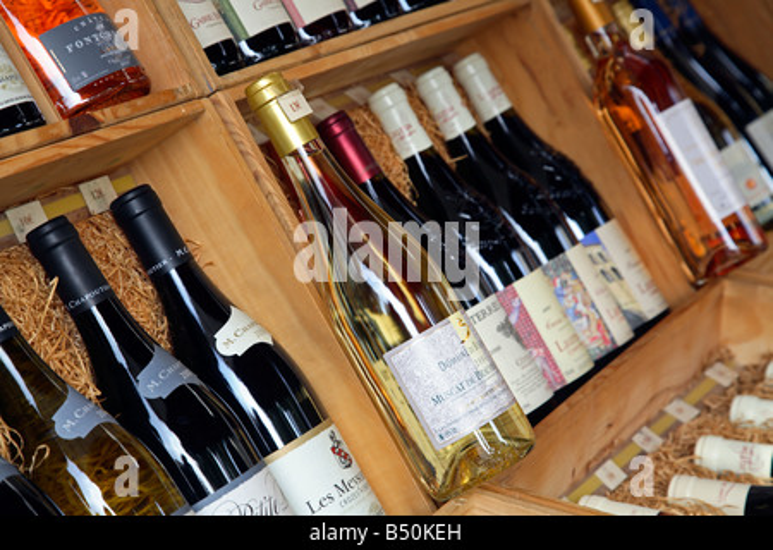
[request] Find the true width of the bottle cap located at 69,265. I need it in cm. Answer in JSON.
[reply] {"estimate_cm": 2.8}
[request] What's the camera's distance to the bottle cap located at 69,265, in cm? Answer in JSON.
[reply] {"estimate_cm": 74.1}
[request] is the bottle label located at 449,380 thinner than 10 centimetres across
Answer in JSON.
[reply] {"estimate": true}
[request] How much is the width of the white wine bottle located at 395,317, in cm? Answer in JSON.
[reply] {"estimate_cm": 7.6}
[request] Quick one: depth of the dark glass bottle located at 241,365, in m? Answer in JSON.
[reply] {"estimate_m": 0.841}
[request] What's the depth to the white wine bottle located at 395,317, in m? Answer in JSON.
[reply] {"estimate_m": 0.818}
